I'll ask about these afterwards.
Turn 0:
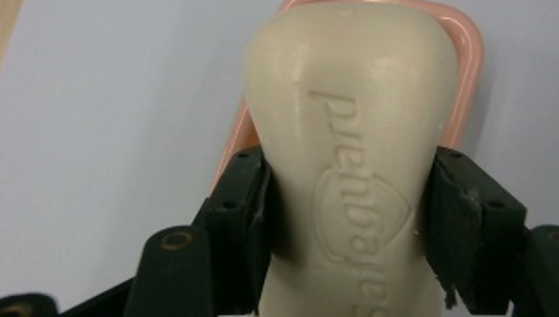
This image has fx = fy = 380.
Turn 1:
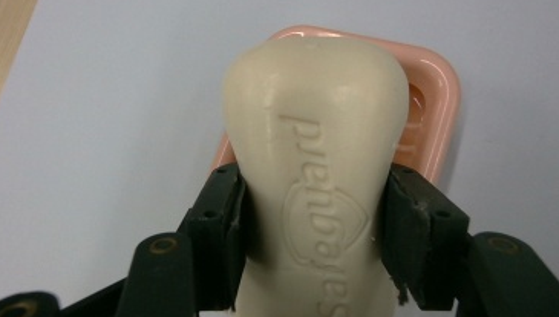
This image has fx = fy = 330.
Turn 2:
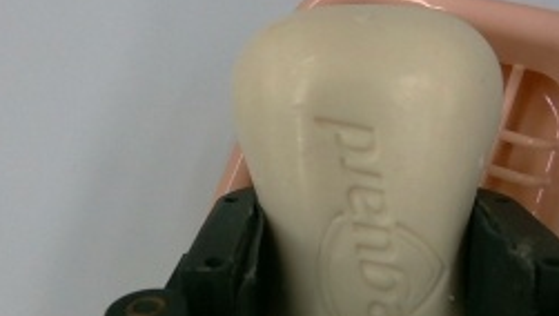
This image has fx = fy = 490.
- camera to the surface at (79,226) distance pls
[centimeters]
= 18.2
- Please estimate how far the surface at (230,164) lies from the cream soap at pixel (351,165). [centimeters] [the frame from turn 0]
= 3.1
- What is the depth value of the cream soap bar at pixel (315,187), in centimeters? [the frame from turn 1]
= 8.1
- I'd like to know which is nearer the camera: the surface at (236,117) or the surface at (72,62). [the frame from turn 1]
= surface at (236,117)
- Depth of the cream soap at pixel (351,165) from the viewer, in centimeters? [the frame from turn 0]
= 8.0
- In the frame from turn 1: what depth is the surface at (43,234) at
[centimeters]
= 20.4
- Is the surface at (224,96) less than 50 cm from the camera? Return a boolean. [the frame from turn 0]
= true
